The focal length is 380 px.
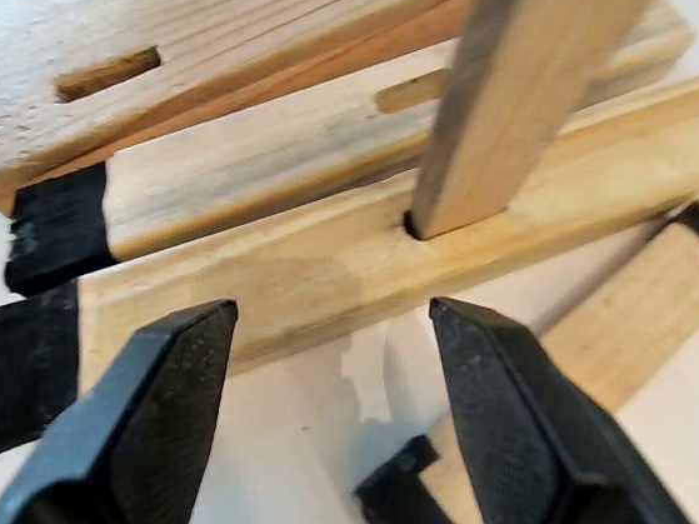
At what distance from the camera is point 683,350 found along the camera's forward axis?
0.388 ft

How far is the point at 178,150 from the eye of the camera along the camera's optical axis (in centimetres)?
12.2

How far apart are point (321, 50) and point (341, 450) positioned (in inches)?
5.27

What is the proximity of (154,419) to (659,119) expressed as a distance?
0.169 meters

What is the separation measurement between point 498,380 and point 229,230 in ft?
0.273

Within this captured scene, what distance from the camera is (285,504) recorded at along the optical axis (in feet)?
0.332

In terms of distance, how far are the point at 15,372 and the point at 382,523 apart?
0.100 metres

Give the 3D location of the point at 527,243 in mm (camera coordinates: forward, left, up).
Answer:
(111, -52, 5)

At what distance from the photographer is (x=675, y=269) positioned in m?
0.115

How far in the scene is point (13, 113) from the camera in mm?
125

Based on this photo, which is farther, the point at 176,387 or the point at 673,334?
the point at 673,334

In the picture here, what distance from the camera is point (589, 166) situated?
4.79 inches

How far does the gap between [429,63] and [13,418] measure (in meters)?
0.159

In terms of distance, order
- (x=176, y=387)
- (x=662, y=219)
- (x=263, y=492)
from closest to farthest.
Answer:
(x=176, y=387)
(x=263, y=492)
(x=662, y=219)

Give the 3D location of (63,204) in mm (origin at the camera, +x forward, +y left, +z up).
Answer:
(116, 87, 17)

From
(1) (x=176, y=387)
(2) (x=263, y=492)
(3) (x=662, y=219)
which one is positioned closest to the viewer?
(1) (x=176, y=387)

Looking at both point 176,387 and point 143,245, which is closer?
point 176,387

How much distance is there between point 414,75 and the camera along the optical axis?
13.3 cm

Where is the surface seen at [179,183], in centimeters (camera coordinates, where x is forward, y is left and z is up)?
(11.7, 5.2, 2.4)

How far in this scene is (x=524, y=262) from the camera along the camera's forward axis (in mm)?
122

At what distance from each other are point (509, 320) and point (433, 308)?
2.8 centimetres

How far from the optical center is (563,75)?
0.070 meters
